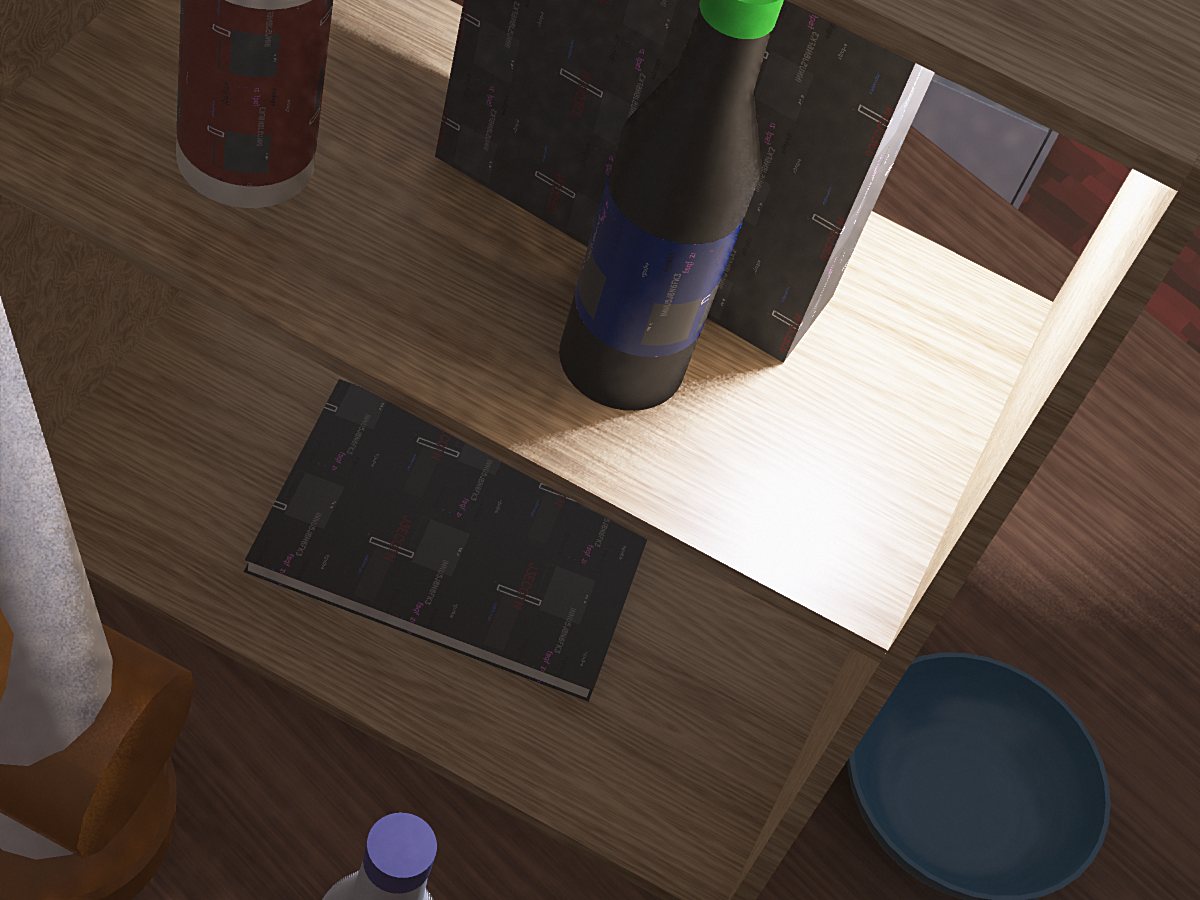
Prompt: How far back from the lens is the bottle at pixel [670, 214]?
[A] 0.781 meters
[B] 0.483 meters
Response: A

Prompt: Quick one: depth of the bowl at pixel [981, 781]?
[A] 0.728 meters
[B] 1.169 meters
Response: B

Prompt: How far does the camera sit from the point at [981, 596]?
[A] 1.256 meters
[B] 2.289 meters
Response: A

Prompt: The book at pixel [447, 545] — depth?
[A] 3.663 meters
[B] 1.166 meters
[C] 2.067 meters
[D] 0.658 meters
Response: B

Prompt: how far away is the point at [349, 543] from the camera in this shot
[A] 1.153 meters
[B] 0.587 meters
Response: A

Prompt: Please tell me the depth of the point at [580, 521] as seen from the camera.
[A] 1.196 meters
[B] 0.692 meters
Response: A

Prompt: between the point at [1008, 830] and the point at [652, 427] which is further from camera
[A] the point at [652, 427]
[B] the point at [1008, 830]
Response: B

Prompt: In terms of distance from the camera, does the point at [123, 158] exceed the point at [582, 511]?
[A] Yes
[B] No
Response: B

